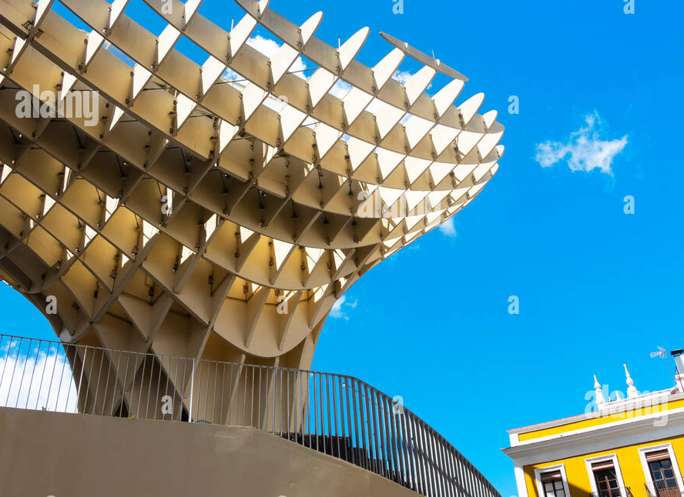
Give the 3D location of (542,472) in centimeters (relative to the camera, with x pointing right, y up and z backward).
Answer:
(881, -984, -2890)

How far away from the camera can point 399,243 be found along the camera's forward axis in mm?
23879

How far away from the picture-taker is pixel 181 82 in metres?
15.7

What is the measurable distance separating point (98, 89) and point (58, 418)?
875 centimetres

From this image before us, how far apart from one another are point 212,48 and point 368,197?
7.74 metres

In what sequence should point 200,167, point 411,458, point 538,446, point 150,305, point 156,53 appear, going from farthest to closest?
point 538,446 > point 150,305 > point 200,167 > point 156,53 > point 411,458

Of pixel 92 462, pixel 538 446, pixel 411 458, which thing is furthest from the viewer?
pixel 538 446

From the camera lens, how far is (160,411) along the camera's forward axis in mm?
18207

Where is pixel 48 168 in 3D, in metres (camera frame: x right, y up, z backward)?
(-7.90, 2.19, -18.86)

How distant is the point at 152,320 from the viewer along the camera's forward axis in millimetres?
21915

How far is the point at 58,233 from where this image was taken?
20450 millimetres

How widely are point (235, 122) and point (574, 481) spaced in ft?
69.5

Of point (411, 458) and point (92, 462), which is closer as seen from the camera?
point (92, 462)

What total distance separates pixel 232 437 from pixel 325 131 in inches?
423

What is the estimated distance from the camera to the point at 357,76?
1593 centimetres

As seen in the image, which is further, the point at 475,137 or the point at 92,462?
the point at 475,137

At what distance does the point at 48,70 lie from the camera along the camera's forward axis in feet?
53.8

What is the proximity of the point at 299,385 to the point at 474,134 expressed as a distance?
10.5 metres

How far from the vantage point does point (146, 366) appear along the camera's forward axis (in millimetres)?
21897

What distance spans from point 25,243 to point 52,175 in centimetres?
285

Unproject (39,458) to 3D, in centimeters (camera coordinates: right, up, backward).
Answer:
(-371, -259, -868)

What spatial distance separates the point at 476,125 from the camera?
757 inches

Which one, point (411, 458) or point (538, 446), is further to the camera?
point (538, 446)
